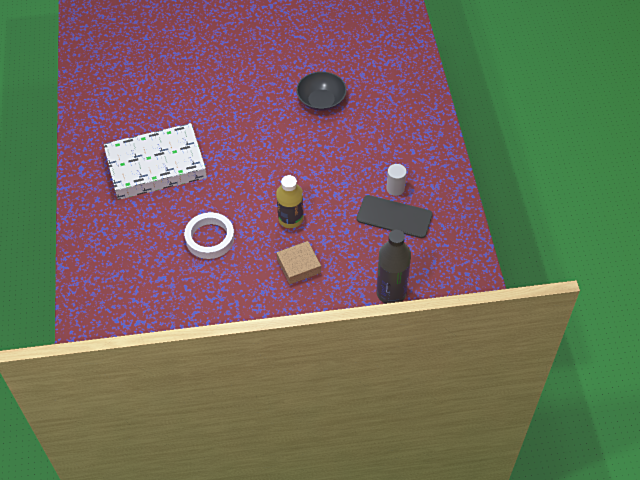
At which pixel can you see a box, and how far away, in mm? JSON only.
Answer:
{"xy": [299, 262], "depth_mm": 2094}

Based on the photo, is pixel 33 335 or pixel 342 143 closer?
pixel 342 143

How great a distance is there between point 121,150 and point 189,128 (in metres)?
0.158

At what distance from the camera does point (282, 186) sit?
209.2cm

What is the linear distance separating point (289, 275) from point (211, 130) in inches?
17.77

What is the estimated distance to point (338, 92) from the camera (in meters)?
2.382

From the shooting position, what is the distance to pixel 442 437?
206.3cm

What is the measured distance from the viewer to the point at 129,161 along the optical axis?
7.352 ft

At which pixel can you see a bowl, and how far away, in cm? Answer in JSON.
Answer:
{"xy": [321, 90], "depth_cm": 239.8}

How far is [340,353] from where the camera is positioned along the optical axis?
1.717m

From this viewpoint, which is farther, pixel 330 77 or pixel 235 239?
pixel 330 77

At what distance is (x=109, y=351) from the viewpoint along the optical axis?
63.31 inches

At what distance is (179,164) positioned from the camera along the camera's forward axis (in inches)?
88.00

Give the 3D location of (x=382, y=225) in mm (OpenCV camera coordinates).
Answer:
(132, -31, 2170)

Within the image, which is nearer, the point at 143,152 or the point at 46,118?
the point at 143,152

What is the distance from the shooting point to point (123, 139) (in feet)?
7.471

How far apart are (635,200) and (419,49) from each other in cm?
89.9

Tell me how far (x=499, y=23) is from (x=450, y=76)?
298 mm

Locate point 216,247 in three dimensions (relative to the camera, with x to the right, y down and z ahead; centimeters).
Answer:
(-21.3, 1.5, 212.1)
